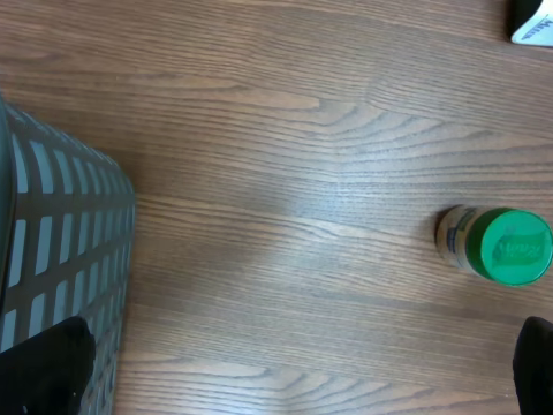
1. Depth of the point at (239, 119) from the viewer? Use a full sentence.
From where the picture was taken, the point at (239, 119) is about 14.9 in away.
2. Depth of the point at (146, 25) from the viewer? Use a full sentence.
From where the picture was taken, the point at (146, 25) is about 14.6 in away.
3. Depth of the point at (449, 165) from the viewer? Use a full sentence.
From where the picture was taken, the point at (449, 165) is about 15.3 in away.
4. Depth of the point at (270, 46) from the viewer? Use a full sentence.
From where the picture was taken, the point at (270, 46) is about 14.8 in away.
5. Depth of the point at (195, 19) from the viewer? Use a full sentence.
From where the picture was taken, the point at (195, 19) is about 14.7 in away.
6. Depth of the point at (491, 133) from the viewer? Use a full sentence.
From where the picture was taken, the point at (491, 133) is about 15.3 in away.
